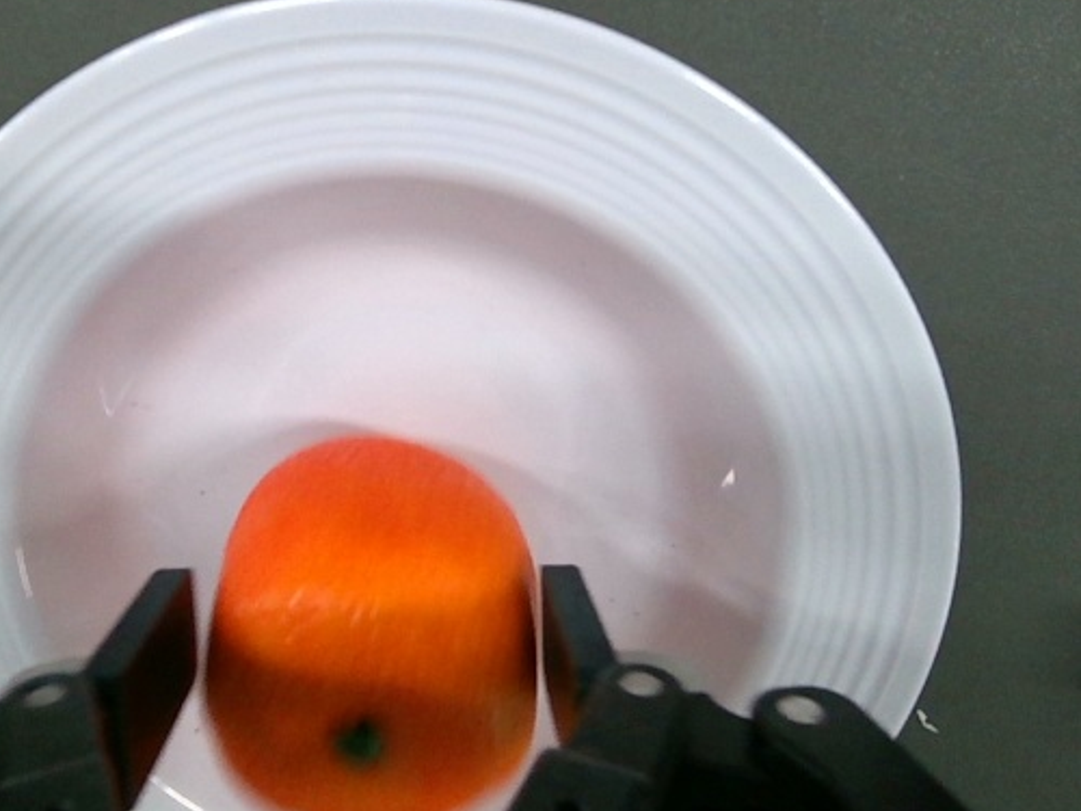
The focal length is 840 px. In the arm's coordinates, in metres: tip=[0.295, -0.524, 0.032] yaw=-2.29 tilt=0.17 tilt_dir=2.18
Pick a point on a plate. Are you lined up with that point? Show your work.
Plate: pixel (375, 120)
Spot straight below the gripper: (369, 639)
Error right in the picture ≈ 0.004 m
Error up in the picture ≈ 0.099 m
Picture right, in the arm's axes = (cos(yaw), sin(yaw)) = (cos(-2.29), sin(-2.29)) = (-0.659, -0.752)
Picture up, in the arm's axes = (-sin(yaw), cos(yaw)) = (0.752, -0.659)
Move = error right * picture right + error up * picture up = 0.004 * (-0.659, -0.752) + 0.099 * (0.752, -0.659) = (0.072, -0.068) m
Target = tip + move = (0.295, -0.524) + (0.072, -0.068) = (0.367, -0.592) m
Distance to move = sqrt(0.072^2 + (-0.068)^2) = 0.099 m
Lined up (within 0.02 m)? 0.099 >= 0.02, so no
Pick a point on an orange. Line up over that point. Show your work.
Orange: pixel (375, 626)
Spot straight below the gripper: (369, 639)
Error right in the picture ≈ 0.004 m
Error up in the picture ≈ 0.022 m
Picture right, in the arm's axes = (cos(yaw), sin(yaw)) = (cos(-2.29), sin(-2.29)) = (-0.659, -0.752)
Picture up, in the arm's axes = (-sin(yaw), cos(yaw)) = (0.752, -0.659)
Move = error right * picture right + error up * picture up = 0.004 * (-0.659, -0.752) + 0.022 * (0.752, -0.659) = (0.014, -0.018) m
Target = tip + move = (0.295, -0.524) + (0.014, -0.018) = (0.309, -0.542) m
Distance to move = sqrt(0.014^2 + (-0.018)^2) = 0.023 m
Lined up before moving (within 0.02 m)? 0.023 >= 0.02, so no
